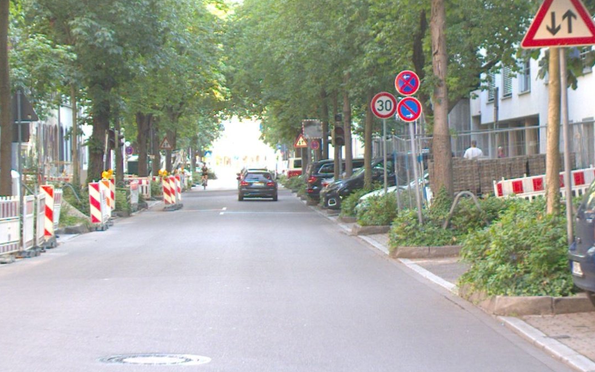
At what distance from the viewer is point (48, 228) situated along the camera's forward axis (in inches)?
1400

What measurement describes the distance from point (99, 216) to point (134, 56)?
10367 mm

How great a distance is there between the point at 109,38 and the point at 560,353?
1536 inches

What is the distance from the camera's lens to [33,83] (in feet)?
154

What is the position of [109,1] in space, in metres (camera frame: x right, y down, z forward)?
(-5.55, -5.40, 56.16)

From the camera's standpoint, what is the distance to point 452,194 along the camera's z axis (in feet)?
126

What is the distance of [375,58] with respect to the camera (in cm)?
5160

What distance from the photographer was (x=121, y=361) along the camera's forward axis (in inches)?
566

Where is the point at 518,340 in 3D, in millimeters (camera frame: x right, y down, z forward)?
(1922, 1334, 16653)

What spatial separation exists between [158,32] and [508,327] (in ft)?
129

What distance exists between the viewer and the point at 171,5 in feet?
179

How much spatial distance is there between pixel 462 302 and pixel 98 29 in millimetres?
33891

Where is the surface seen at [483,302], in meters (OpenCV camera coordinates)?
(2.01, 1.25, 20.73)

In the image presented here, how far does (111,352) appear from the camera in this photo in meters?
14.8

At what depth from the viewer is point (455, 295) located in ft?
72.1

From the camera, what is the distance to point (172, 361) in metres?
14.2
